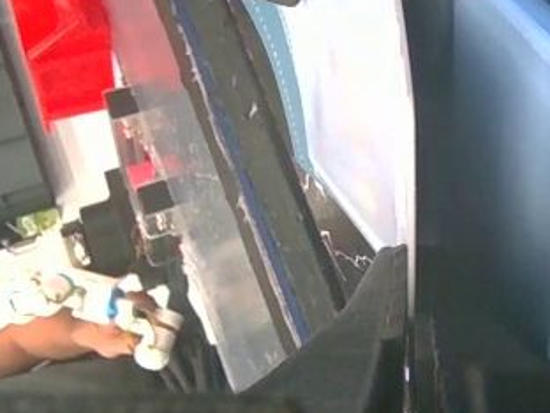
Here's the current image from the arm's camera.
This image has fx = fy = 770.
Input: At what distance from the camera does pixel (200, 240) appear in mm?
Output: Roughly 647 millimeters.
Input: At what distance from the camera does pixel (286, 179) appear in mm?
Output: Roughly 295 millimeters.
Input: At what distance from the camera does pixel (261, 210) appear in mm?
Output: Roughly 355 millimeters.
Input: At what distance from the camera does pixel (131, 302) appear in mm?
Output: Roughly 1030 millimeters.
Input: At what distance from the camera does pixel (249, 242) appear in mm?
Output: Roughly 381 millimeters.
